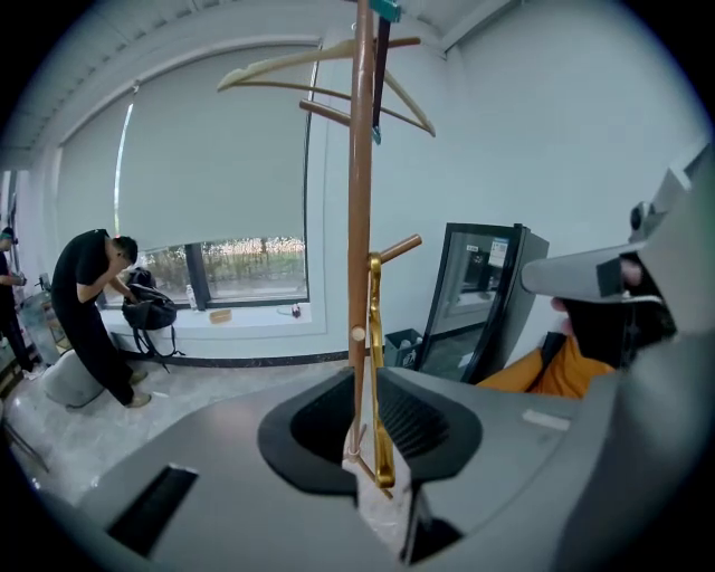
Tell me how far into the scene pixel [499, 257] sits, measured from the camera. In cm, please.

Looks like 52.8 cm.

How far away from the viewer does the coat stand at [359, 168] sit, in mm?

Roughly 200 mm.

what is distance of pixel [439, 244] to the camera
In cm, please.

Close to 114.1 cm.

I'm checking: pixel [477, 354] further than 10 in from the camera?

Yes

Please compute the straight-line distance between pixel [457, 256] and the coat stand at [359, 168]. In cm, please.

Roughly 71.0 cm in a straight line.

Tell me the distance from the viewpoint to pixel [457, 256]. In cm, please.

I'd say 73.4 cm.

